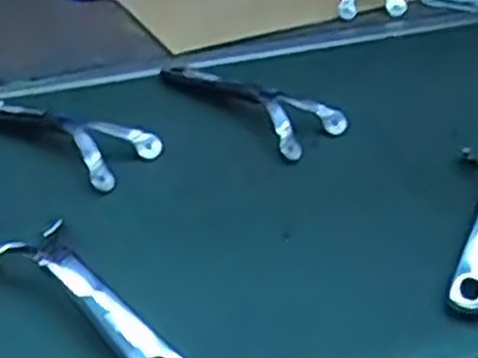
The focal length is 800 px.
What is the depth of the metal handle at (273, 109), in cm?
83.5
